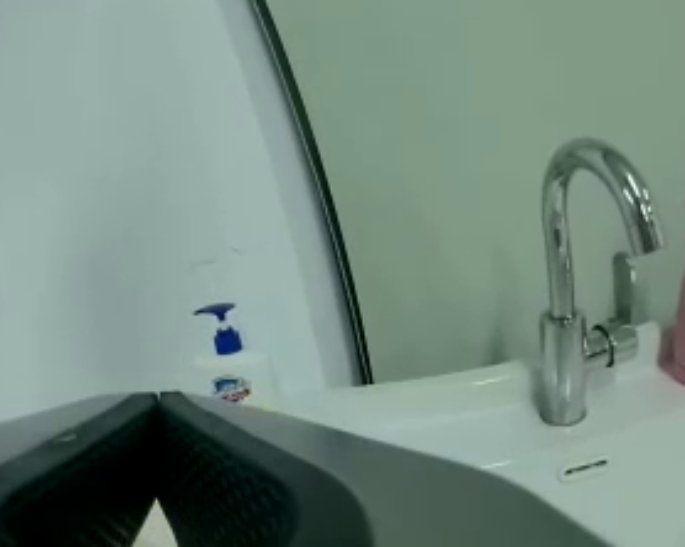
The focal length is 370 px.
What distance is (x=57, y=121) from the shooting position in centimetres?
49.6

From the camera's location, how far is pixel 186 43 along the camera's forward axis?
0.43 metres

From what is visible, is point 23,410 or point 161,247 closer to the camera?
point 161,247

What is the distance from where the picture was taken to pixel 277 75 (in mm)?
570

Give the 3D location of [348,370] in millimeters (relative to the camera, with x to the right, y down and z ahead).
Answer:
(14, 153, 623)

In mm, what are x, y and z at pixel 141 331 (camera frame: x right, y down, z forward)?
(-312, 105, 545)

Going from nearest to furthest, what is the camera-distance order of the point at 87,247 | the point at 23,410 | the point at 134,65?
1. the point at 134,65
2. the point at 87,247
3. the point at 23,410

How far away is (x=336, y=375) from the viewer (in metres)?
0.56

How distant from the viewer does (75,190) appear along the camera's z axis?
51.7cm

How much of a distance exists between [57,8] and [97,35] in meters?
0.15

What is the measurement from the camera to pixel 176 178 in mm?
478

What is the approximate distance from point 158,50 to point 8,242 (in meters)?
0.56

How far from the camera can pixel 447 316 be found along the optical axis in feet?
2.04

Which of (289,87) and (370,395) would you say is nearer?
(370,395)

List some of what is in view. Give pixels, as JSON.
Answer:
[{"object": "tap", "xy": [577, 274]}]

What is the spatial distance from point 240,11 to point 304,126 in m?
0.21

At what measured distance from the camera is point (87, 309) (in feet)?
1.85

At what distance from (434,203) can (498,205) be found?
9.3 cm
